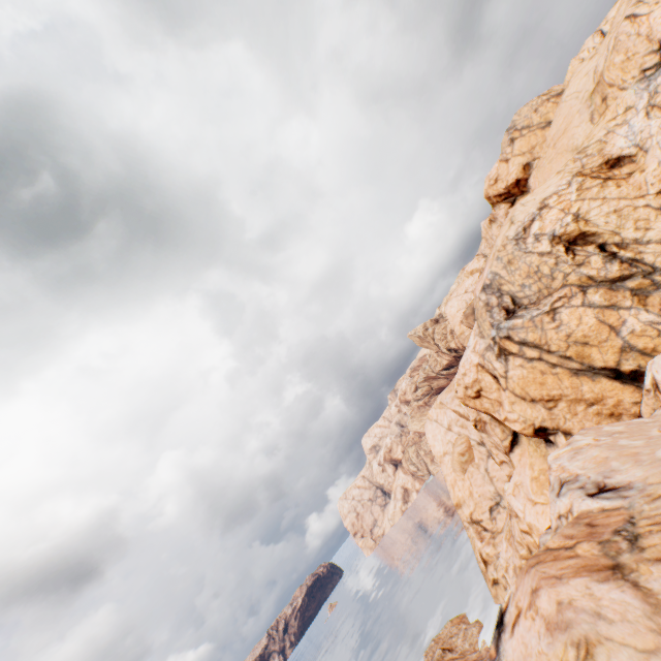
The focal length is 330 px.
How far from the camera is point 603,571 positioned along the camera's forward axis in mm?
7531

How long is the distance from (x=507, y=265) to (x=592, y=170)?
327 inches

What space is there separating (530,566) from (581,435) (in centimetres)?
809

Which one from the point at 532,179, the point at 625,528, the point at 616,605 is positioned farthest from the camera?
the point at 532,179

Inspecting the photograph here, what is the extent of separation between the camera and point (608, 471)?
11094 millimetres

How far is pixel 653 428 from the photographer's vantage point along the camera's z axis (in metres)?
12.7

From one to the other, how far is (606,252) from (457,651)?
47099 millimetres

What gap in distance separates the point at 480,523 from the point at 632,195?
4518 centimetres

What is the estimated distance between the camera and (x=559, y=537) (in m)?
9.44

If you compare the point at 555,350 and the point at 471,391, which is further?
the point at 471,391

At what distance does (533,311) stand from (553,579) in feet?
66.9

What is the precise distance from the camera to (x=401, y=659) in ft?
174

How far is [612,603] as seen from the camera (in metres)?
6.73

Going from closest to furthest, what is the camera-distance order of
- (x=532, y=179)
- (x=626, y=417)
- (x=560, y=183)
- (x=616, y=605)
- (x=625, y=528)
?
(x=616, y=605) < (x=625, y=528) < (x=626, y=417) < (x=560, y=183) < (x=532, y=179)

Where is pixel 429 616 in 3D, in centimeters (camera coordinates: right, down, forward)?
(1640, 4747, 5494)

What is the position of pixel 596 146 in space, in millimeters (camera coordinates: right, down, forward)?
(19677, -13640, 24453)

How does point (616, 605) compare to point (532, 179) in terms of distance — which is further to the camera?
point (532, 179)

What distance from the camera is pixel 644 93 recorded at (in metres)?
22.7

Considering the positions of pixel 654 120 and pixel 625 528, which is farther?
pixel 654 120

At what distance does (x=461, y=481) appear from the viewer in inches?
1992

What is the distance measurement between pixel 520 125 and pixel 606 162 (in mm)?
24635

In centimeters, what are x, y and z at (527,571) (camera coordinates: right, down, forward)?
(533, 653, 895)

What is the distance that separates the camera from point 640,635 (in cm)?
600
